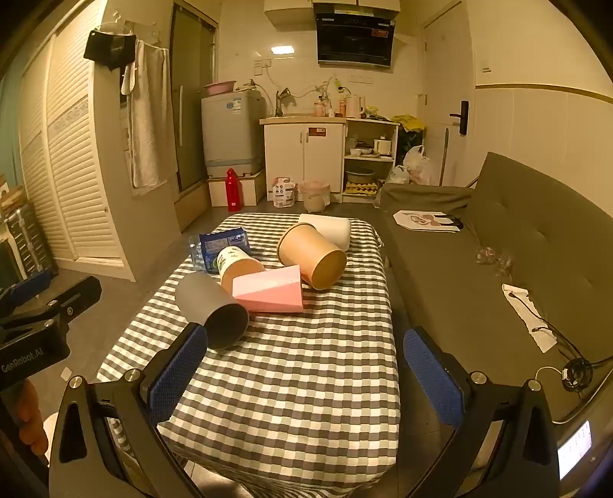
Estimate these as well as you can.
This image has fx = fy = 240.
Judging by depth only, is point (213, 237) nearer to the viewer than point (150, 98)? Return a boolean. -> true
Judging by depth only, is point (182, 205) nearer to the viewer than point (355, 345)? Return a boolean. -> false
Judging by depth only, is point (426, 107) nearer to the viewer than point (127, 272)? Return a boolean. -> false
Give me the depth of point (373, 168). Tell me briefly. -> Point (373, 168) sits about 82.4 inches away.
Give an estimate of the distance between point (127, 272) and point (355, 345). Tell me briefly. -> It comes to 55.5 inches.
Quick check: how far is point (150, 98) from point (426, 107)? Tell me briefly. -> I get 88.7 inches.
